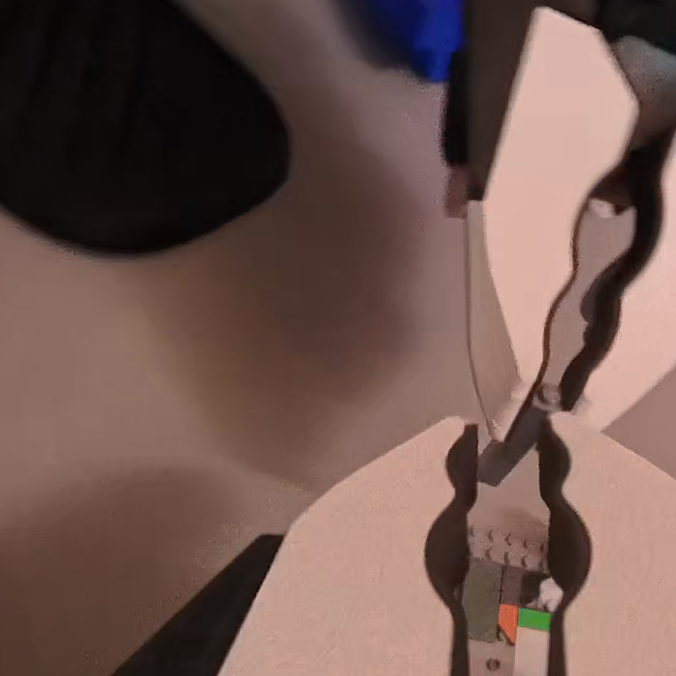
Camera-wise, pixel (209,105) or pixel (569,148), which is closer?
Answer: pixel (569,148)
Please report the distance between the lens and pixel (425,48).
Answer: 15.2 inches
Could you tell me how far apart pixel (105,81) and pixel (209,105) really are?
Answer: 1.5 inches
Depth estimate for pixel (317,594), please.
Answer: 3.3 inches
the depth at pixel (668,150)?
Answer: 5.7 inches
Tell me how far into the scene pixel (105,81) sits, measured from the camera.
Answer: 13.1 inches
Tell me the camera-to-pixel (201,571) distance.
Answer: 9.6 inches
